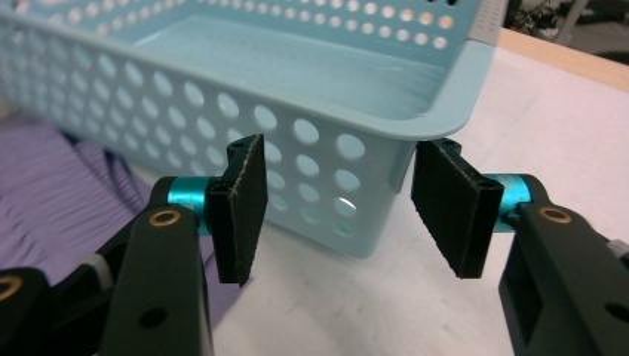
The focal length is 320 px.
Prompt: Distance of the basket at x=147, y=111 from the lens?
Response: 0.162 metres

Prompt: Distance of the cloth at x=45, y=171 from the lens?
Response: 0.202 metres

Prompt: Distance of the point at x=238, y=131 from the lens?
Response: 0.126 metres

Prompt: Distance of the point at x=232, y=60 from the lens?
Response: 0.284 metres

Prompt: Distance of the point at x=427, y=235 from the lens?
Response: 0.170 metres

